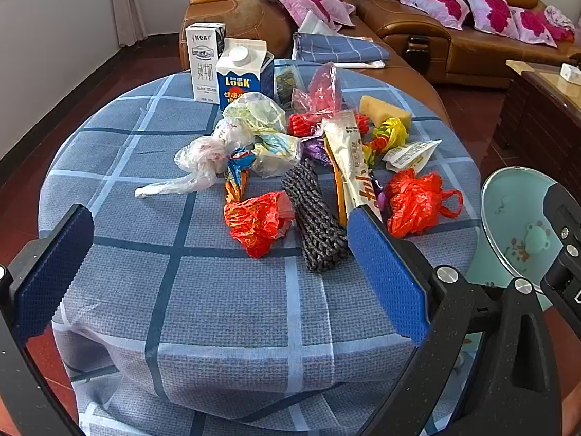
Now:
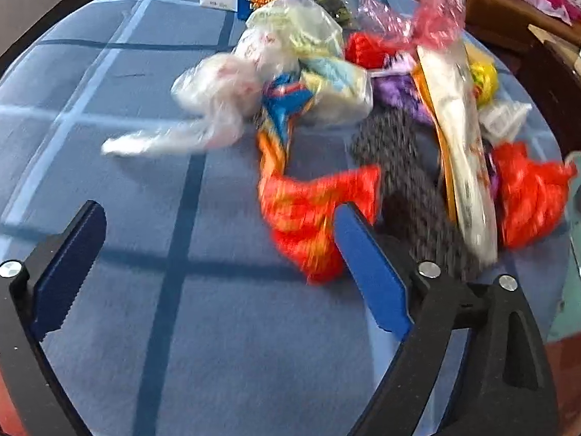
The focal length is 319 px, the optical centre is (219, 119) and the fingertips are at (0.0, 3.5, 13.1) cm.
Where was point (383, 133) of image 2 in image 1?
[297, 175]
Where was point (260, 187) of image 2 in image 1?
[224, 209]
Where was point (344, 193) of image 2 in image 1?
[263, 205]
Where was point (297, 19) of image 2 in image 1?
[253, 110]
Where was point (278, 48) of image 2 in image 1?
[239, 130]
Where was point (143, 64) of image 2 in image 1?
[157, 145]
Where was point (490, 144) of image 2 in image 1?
[394, 173]
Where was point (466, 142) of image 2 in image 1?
[352, 173]
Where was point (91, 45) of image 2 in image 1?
[120, 132]
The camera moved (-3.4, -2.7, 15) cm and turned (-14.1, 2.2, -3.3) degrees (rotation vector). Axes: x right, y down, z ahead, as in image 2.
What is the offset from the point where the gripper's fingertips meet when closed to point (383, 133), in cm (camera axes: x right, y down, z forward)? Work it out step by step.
Match in image 1: (297, 175)
Lens distortion: too large to triangulate
Estimated depth ~ 17.9 cm
Right of the camera ~ 10.2 cm
Down from the camera ~ 0.9 cm
Offset = (right, down, depth) - fingertips = (10.2, 0.9, 17.9) - (0.0, 3.5, 13.1) = (10.2, -2.6, 4.8) cm
If I closed now, would that point be between the fingertips? no
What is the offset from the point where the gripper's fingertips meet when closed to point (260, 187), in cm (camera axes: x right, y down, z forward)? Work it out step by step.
Match in image 1: (224, 209)
Lens distortion: small
Corrected for the turn = (224, 209) rotated by (14.1, -2.2, 3.3) degrees = (209, 128)
Parallax in y = 128 - 187 = -59 px
Pixels from centre = 128 - 119 = 9 px
Depth = (focal length * move down - pixels from centre * move ahead) / parallax = (319 * (-2.7) - 9 * 15) / (-59) = (-861.3 - 135) / (-59) = -996.3 / (-59) = 16.9 cm
Right of the camera = (x - centre x) * depth / focal length = (260 - 219) * 16.9 / 319 = 2.2 cm
Down from the camera = (y - centre y) * depth / focal length = (187 - 119) * 16.9 / 319 = 3.6 cm
Offset = (right, down, depth) - fingertips = (2.2, 3.6, 16.9) - (0.0, 3.5, 13.1) = (2.2, 0.1, 3.8) cm
If I closed now, would that point be between the fingertips? no
